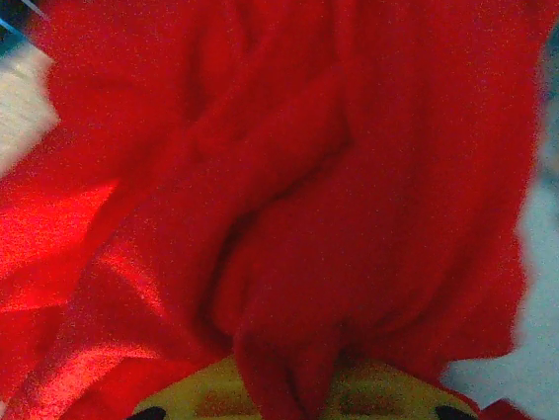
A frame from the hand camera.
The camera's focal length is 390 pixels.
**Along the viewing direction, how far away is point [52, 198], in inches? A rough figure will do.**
6

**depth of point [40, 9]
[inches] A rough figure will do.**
9

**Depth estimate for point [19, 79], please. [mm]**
225

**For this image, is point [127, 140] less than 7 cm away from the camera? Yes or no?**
no

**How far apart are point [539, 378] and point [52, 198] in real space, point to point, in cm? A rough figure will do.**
23

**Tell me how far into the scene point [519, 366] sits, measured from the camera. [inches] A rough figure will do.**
7

